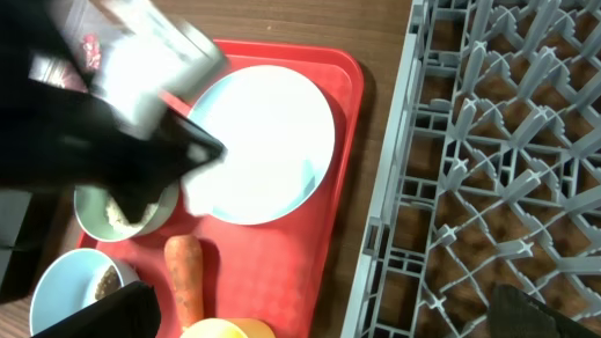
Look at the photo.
If a right-to-left scan line sweeps across the photo, does it pass the gripper after or before the orange carrot?
before

Shifting the gripper to the camera's left: is that moving closer to the orange carrot?
yes

